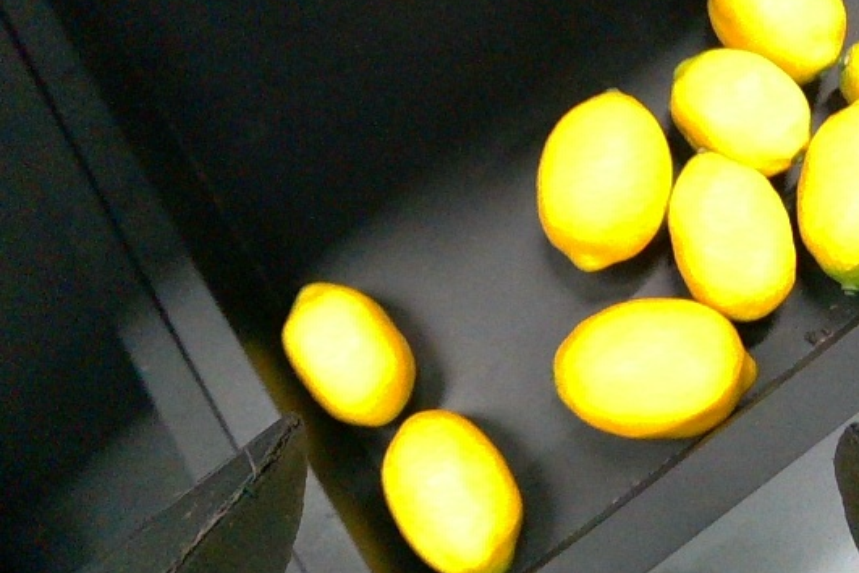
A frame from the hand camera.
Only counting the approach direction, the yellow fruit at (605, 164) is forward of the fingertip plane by 0.211 m.
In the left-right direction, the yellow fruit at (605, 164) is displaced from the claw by 0.031 m right.
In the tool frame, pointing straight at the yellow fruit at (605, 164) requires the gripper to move down.
